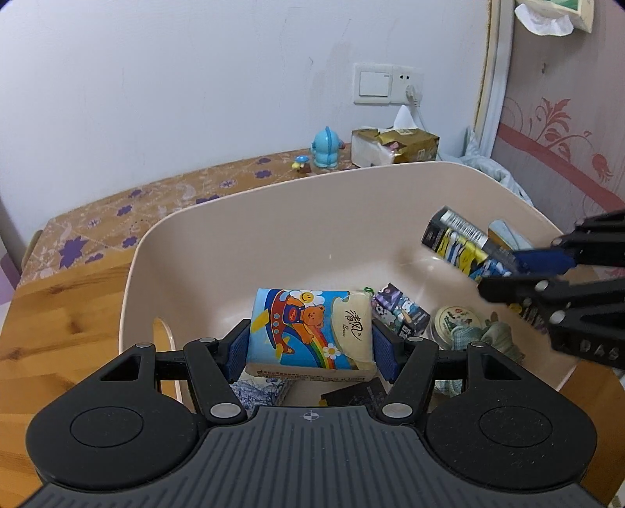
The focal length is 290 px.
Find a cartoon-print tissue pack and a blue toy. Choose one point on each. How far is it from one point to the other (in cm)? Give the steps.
Cartoon-print tissue pack: pixel (315, 335), depth ≈ 13.5 cm
Blue toy: pixel (326, 145), depth ≈ 46.3 cm
Gap in the image plane ≈ 22.3 cm
Depth gap = 46.3 - 13.5 = 32.8 cm
Total distance = √(gap in the image plane² + depth gap²) = √(22.3² + 32.8²) = 39.7 cm
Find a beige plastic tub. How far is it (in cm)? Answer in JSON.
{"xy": [346, 230], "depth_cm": 26.0}
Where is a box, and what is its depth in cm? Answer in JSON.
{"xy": [374, 147], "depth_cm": 44.1}
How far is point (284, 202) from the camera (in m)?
0.222
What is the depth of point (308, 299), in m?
0.147
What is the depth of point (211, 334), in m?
0.246
